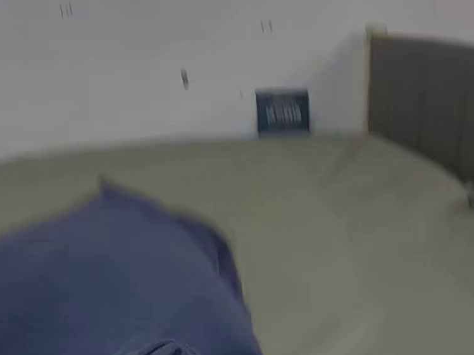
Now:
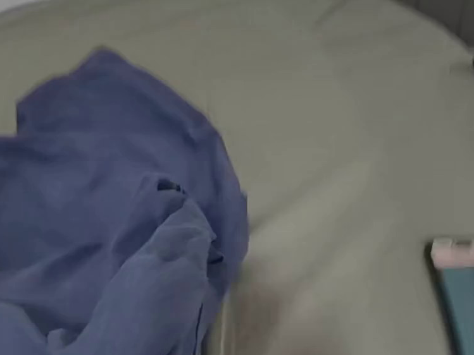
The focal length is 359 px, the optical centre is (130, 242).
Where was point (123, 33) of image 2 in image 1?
[151, 190]
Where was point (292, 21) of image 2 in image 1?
[302, 177]
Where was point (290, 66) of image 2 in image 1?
[301, 225]
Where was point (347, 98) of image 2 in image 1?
[352, 253]
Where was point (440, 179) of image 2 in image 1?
[437, 320]
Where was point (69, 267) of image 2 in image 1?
out of view
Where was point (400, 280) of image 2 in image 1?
out of view
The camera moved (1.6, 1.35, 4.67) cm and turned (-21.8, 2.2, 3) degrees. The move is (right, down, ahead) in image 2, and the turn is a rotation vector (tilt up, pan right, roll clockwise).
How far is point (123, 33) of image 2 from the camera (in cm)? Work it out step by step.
Same point in image 1: (151, 190)
Lens distortion: too large to triangulate
Estimated depth ≈ 56.5 cm
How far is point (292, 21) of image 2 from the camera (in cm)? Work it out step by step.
Same point in image 1: (302, 177)
Lens distortion: too large to triangulate
Estimated depth ≈ 51.5 cm
